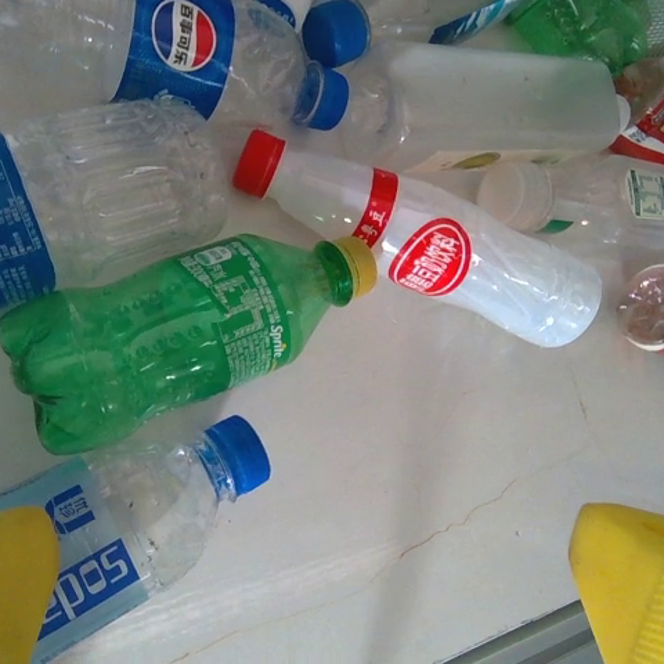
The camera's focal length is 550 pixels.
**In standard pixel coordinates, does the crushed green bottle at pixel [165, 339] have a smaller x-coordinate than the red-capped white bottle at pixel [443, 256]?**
yes

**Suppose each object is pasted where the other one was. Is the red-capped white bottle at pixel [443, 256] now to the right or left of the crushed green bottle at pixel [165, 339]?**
left

